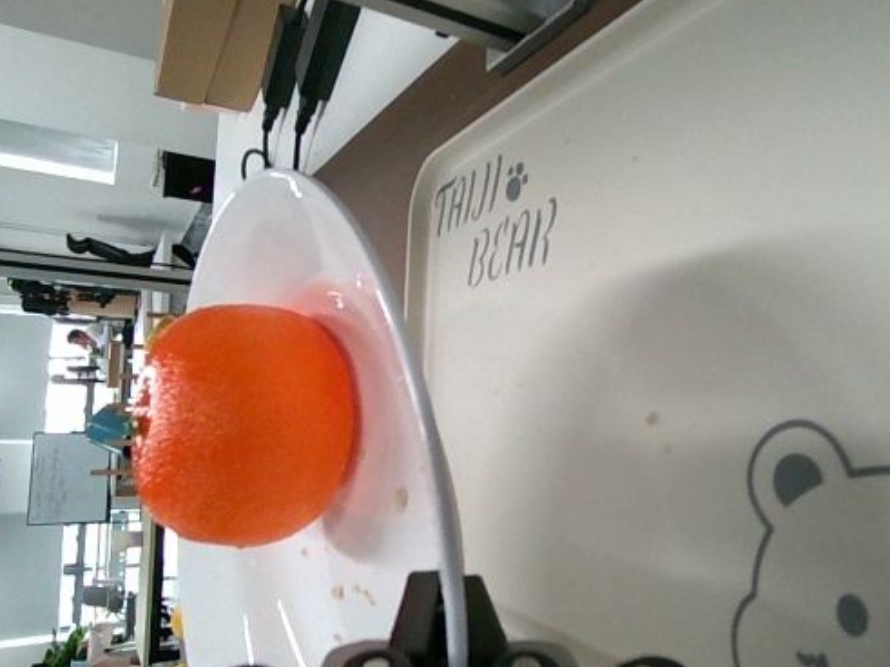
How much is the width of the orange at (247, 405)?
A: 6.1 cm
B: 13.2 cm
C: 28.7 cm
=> A
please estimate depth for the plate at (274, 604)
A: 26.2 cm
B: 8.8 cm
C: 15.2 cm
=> A
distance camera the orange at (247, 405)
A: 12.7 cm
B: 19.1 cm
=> B
